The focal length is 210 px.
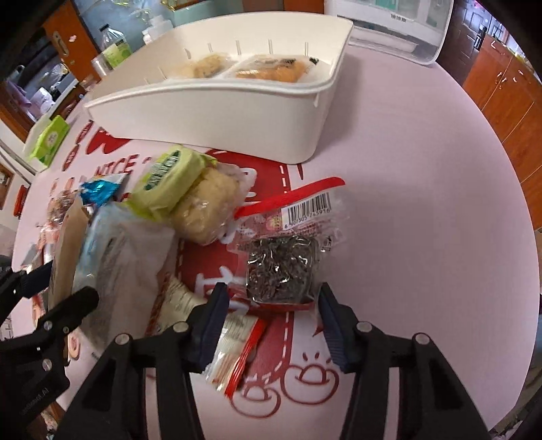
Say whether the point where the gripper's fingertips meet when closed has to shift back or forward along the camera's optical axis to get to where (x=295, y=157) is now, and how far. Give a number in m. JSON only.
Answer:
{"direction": "forward", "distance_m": 0.032}

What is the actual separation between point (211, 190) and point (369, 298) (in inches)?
5.49

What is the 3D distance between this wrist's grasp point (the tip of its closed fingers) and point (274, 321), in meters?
0.027

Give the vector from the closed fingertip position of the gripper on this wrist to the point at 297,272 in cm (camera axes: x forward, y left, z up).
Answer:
(-2.0, -1.3, 1.5)

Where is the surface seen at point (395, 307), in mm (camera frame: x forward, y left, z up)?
(131, -95, -57)

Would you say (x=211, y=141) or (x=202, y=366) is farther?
(x=211, y=141)

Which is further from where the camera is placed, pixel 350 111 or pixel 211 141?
pixel 350 111

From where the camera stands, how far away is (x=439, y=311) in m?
0.124

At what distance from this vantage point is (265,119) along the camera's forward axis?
12.3 centimetres

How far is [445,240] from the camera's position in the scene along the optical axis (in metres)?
0.142

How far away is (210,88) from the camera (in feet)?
0.340

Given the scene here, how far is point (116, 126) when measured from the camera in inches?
7.22

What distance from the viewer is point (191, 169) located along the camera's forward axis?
131mm

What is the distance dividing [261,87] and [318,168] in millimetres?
94

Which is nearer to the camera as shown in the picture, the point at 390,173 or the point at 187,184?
the point at 187,184

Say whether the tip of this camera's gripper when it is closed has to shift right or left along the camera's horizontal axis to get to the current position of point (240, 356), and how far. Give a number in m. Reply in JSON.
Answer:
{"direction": "left", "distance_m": 0.022}

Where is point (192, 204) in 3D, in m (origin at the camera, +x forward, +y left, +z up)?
(0.136, 0.055, 0.020)

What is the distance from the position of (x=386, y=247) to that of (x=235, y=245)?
119mm

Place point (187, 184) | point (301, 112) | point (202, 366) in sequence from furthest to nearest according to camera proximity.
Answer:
point (187, 184) → point (301, 112) → point (202, 366)

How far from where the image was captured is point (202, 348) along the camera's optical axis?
66 millimetres

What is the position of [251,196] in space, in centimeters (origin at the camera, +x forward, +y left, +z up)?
(16.8, 1.7, 3.0)

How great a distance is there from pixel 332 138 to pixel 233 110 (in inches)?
4.14

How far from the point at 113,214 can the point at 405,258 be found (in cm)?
25.1

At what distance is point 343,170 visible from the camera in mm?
170

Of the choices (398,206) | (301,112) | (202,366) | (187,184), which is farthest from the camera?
(398,206)

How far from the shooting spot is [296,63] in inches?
6.44
